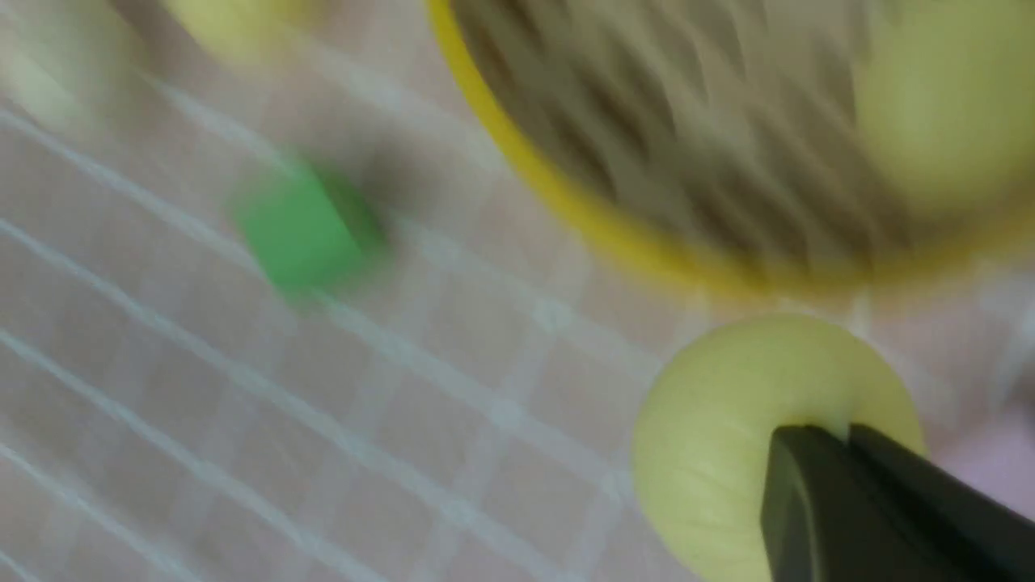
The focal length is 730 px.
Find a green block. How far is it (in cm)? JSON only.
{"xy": [307, 223], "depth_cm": 24.7}
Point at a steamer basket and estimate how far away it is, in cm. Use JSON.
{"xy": [663, 106], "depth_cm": 23.9}
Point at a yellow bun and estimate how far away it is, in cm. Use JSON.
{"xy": [947, 78], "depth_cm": 20.3}
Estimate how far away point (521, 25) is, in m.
0.24
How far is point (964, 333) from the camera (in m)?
0.25
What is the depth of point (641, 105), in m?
0.24
